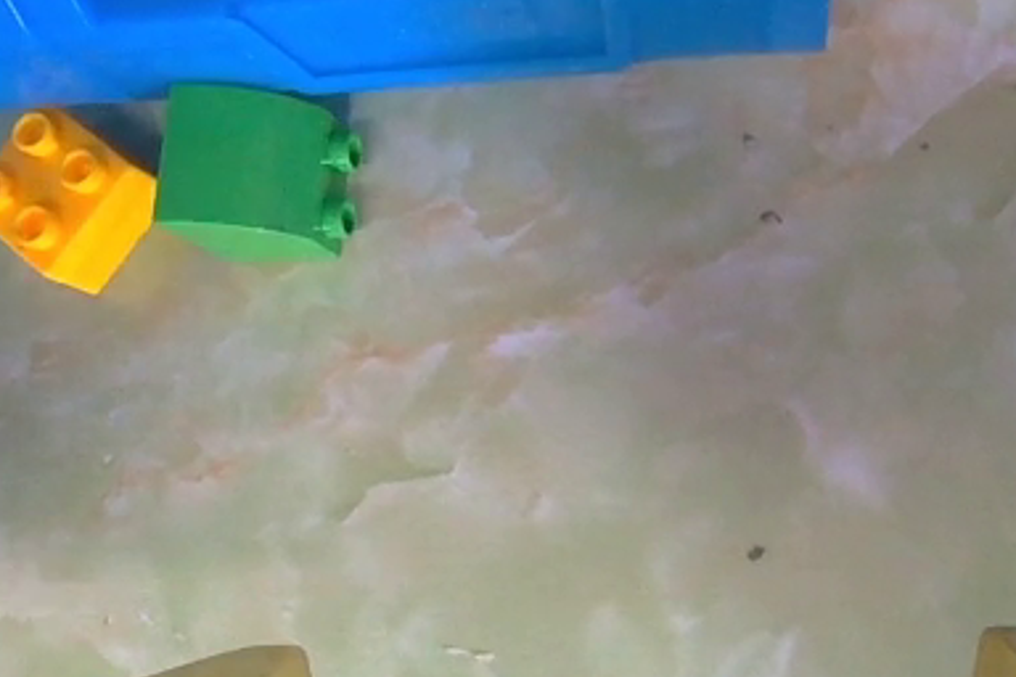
Is the green lego located at (255, 162) less wide than 23 mm? Yes or no? -> no
what sideways direction should the green lego located at (255, 162) move in to be centred in the image horizontally? -> right
